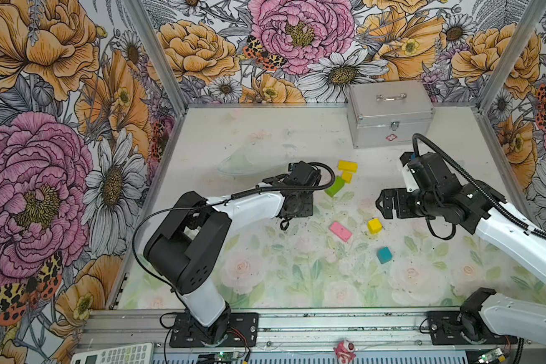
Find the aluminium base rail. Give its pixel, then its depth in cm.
(386, 328), 77.1 cm
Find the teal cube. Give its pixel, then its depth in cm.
(384, 254), 86.3 cm
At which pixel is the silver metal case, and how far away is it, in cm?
(388, 113), 101.7 cm
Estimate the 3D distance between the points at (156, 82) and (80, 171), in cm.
43.8
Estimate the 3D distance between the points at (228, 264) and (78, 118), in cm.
51.7
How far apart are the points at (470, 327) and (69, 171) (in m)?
0.939
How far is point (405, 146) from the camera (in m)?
1.119
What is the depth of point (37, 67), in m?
0.632
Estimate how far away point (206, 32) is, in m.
1.035
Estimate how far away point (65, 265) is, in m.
0.703
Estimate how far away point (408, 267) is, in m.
0.853
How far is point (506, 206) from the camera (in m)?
0.521
